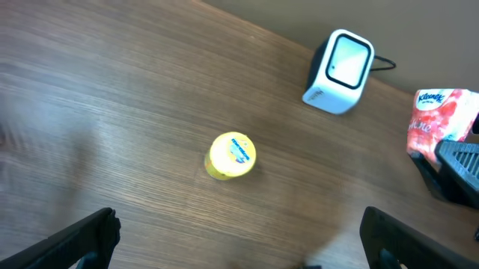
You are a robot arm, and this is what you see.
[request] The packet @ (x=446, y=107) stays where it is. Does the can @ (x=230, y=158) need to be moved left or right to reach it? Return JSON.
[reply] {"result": "right"}
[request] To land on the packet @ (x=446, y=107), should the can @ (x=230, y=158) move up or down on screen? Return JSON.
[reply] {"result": "up"}
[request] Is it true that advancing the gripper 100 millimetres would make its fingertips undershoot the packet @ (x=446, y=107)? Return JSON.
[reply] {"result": true}
